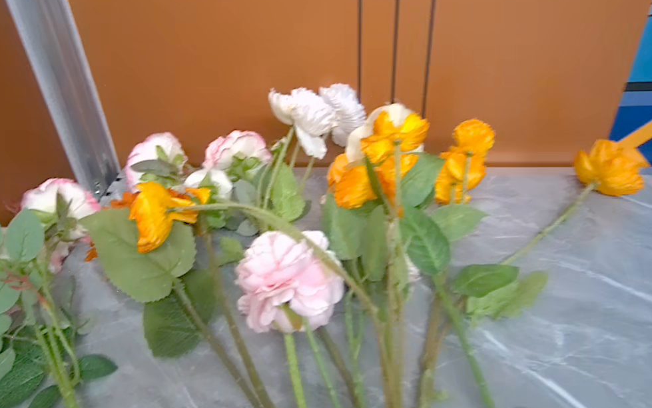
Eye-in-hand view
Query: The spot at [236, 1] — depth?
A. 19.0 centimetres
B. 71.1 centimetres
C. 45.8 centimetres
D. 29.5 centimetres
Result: C. 45.8 centimetres
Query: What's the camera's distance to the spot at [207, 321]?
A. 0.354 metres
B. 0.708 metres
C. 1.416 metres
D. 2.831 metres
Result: A. 0.354 metres
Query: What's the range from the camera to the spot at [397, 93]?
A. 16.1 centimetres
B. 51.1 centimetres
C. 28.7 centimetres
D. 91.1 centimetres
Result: B. 51.1 centimetres
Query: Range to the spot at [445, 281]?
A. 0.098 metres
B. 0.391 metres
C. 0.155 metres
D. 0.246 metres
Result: B. 0.391 metres
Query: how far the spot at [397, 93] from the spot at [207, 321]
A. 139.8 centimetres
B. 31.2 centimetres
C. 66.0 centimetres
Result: B. 31.2 centimetres
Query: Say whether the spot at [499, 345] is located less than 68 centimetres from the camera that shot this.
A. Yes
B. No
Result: A. Yes
